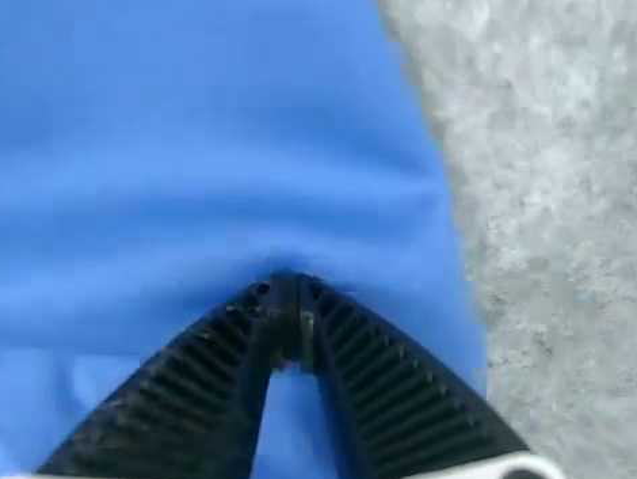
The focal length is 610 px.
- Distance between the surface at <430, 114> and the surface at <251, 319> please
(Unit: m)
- roughly 0.057 m
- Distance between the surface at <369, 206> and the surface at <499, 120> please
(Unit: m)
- roughly 0.034 m
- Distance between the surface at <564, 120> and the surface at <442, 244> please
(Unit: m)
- roughly 0.038 m
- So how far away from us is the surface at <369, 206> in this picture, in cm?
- roughly 13.3 cm
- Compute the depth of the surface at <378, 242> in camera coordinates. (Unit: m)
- roughly 0.136 m
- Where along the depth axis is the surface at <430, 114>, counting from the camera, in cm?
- roughly 13.0 cm
